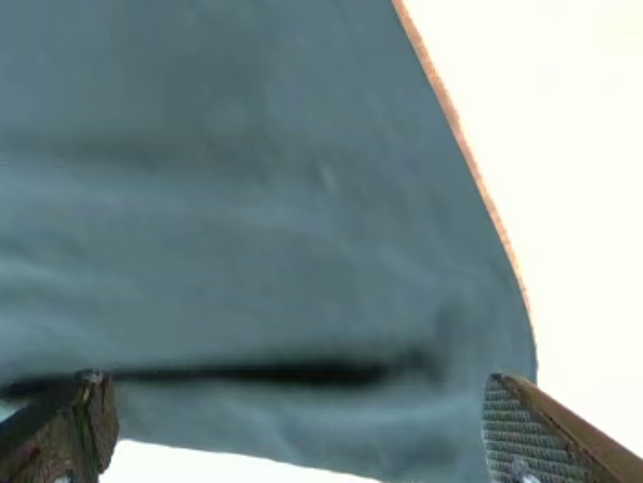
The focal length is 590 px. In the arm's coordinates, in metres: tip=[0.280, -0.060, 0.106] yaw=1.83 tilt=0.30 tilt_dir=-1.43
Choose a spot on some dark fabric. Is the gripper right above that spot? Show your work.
Dark fabric: pixel (91, 157)
Where the gripper would land: (403, 157)
Gap right in the image ≈ -0.128 m
Gap up in the image ≈ -0.015 m
Image right, in the arm's axes = (cos(yaw), sin(yaw)) = (cos(1.83), sin(1.83)) = (-0.256, 0.967)
Image up, in the arm's axes = (-sin(yaw), cos(yaw)) = (-0.967, -0.256)
Move = gap right × image right + gap up × image up = -0.128 × (-0.256, 0.967) + (-0.015) × (-0.967, -0.256) = (0.047, -0.120) m
Goal = tip + move = (0.280, -0.060) + (0.047, -0.120) = (0.327, -0.180) m
Length of the move = √(0.047² + (-0.120)²) = 0.129 m
Lined up (within 0.02 m)? 0.129 ≥ 0.02, so no
